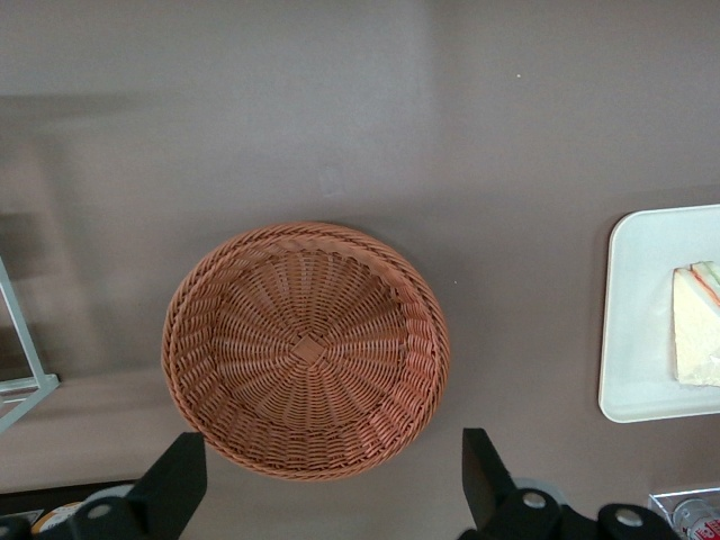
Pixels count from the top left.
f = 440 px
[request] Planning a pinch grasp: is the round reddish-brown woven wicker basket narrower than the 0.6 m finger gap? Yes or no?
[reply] Yes
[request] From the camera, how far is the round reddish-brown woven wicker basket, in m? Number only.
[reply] 0.496
